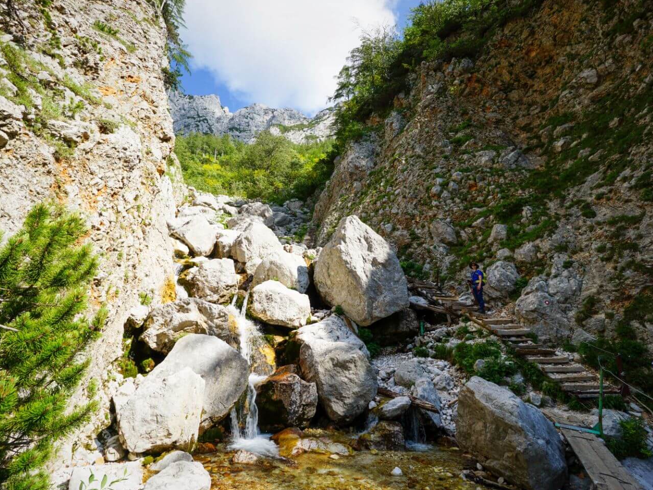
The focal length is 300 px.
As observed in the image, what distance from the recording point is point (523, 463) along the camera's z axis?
593 centimetres

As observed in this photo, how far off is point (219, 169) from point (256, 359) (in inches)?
1720

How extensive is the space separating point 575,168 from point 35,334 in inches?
713

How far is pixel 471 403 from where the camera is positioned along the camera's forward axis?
276 inches

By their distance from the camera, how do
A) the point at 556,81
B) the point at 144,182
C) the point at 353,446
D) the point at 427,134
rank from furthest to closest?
the point at 427,134, the point at 556,81, the point at 144,182, the point at 353,446

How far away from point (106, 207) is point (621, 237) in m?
15.6

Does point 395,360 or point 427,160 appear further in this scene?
point 427,160

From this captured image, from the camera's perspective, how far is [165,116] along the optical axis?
11.8m

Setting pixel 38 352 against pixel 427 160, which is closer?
pixel 38 352

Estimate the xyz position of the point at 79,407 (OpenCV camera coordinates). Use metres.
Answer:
(-2.67, 1.75, 3.05)

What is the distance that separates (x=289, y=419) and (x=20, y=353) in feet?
23.0

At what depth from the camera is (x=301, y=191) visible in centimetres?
3688

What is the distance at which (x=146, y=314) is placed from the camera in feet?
27.6

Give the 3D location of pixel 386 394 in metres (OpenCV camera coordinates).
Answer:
(1.85, 4.70, 9.46)

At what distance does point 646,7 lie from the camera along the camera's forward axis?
1335 cm

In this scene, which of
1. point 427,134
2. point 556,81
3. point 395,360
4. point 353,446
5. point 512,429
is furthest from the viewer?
point 427,134

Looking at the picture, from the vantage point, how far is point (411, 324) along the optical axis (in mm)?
13083

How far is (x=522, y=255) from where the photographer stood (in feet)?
42.1

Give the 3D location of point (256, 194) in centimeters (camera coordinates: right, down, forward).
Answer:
(-921, -660, 3814)

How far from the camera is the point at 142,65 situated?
447 inches

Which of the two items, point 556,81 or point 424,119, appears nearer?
point 556,81

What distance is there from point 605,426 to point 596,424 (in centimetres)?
26

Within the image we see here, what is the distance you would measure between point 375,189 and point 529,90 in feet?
36.2
